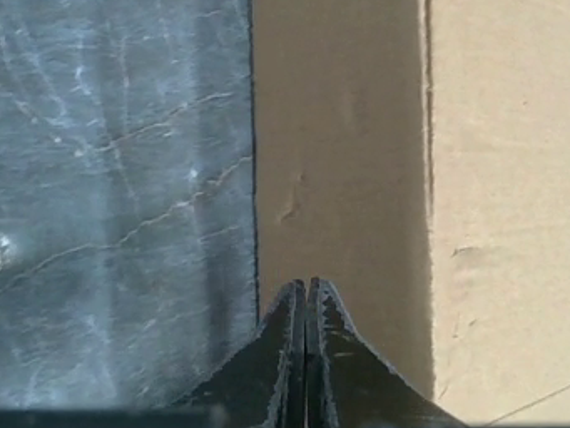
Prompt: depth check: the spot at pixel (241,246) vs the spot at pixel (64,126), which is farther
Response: The spot at pixel (241,246).

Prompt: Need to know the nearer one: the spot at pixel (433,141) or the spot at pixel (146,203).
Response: The spot at pixel (433,141).

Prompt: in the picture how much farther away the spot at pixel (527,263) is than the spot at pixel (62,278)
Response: About 0.024 meters.

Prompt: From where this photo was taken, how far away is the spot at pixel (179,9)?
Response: About 0.179 meters.

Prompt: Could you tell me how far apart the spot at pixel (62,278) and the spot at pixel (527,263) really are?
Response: About 0.124 meters.

